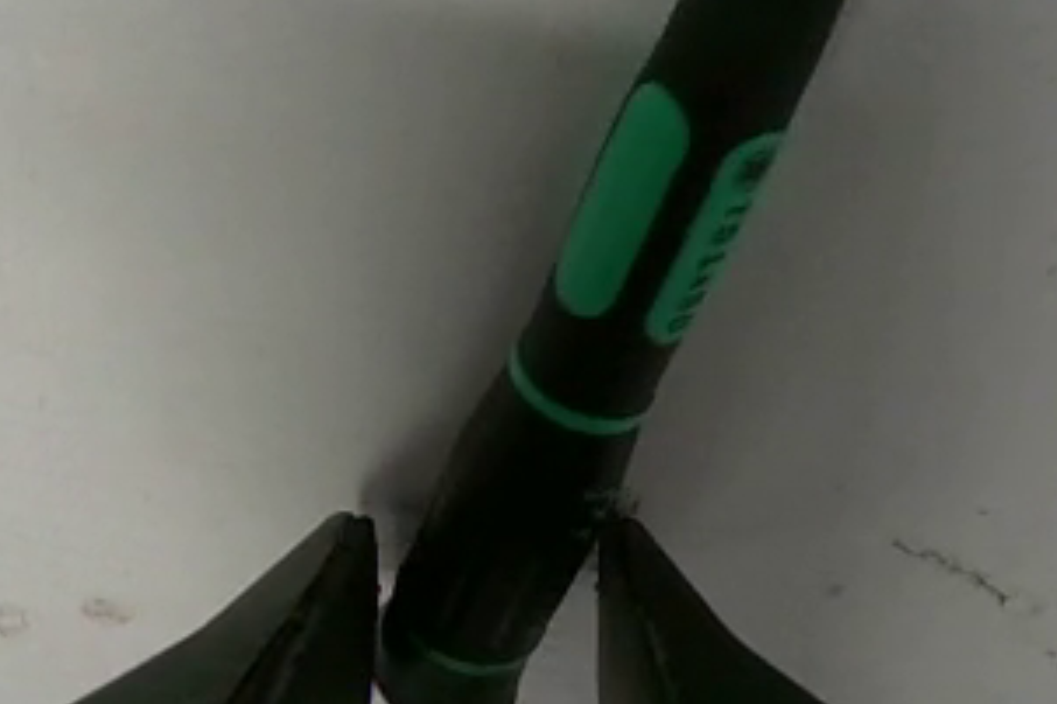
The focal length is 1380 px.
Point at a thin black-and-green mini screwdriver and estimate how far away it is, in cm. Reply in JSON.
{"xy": [537, 460], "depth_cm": 12.4}
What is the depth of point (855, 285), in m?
0.12
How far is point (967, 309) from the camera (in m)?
0.12
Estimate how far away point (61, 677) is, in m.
0.18
